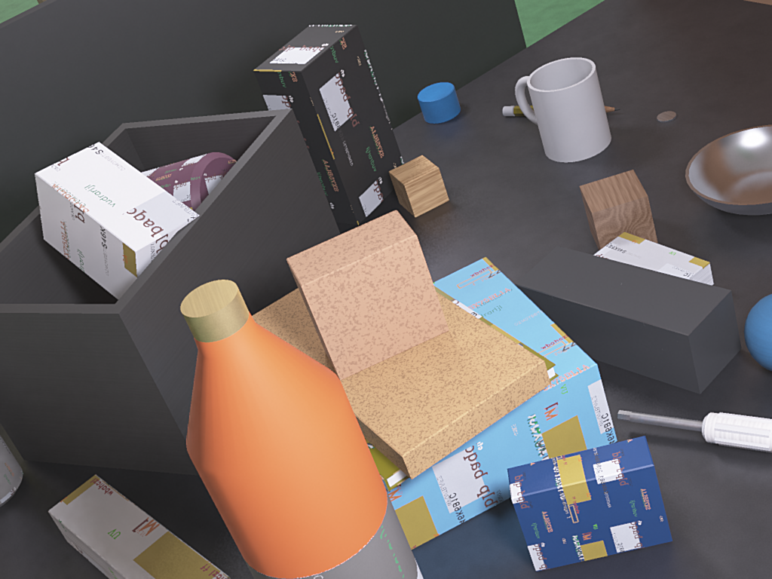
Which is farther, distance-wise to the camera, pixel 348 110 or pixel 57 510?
pixel 348 110

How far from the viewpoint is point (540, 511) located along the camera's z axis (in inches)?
30.41

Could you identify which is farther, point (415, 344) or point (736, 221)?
point (736, 221)

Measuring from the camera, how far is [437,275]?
1.127 meters

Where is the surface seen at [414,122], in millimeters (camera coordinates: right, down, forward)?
(33, -193, 1401)

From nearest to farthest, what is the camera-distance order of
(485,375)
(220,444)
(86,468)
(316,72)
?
(220,444), (485,375), (86,468), (316,72)

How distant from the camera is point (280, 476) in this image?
1.984ft

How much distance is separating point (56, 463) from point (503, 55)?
40.68 inches

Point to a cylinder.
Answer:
[439,102]

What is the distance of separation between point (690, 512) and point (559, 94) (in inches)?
19.85

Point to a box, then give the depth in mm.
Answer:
(336, 115), 1198 mm

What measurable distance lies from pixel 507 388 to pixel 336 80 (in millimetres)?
494

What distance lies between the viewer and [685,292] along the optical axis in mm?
902

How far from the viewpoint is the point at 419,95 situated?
138.4 cm

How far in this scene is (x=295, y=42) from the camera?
1215mm

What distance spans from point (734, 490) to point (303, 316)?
13.50 inches

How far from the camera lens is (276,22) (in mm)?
1606

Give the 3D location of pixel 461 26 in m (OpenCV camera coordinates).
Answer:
(0.110, -0.386, 1.775)

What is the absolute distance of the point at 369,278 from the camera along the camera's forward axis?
82.4 cm
